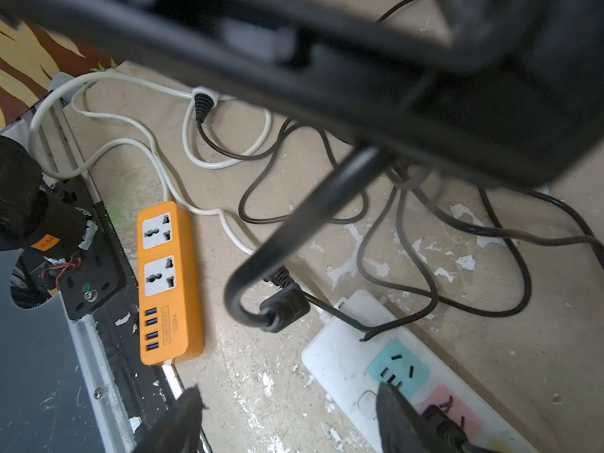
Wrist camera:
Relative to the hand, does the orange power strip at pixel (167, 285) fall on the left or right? left
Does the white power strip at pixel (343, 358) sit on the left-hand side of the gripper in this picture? nope
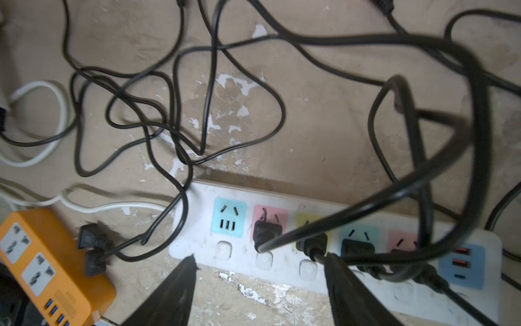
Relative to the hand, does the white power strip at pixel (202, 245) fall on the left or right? left
